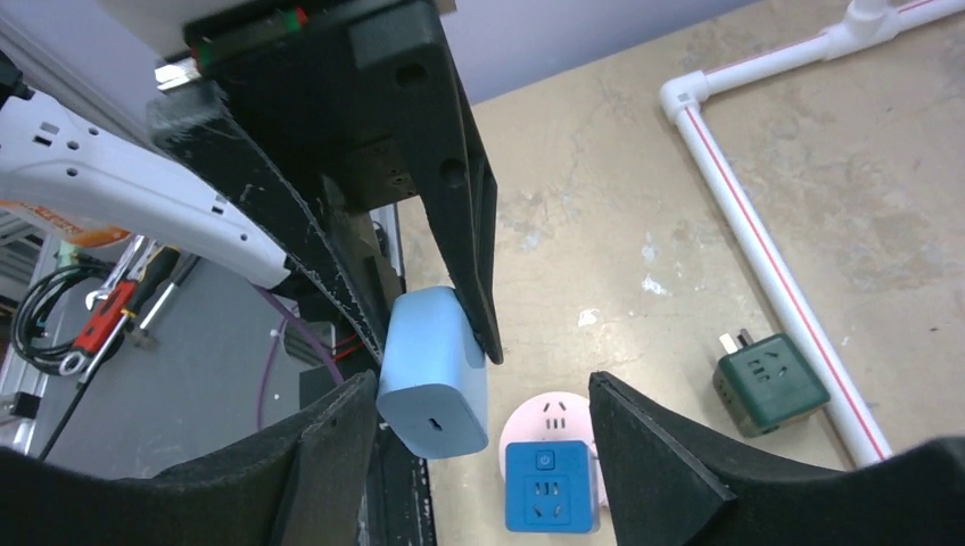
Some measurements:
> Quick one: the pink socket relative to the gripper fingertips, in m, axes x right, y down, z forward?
[0.052, 0.091, 0.269]
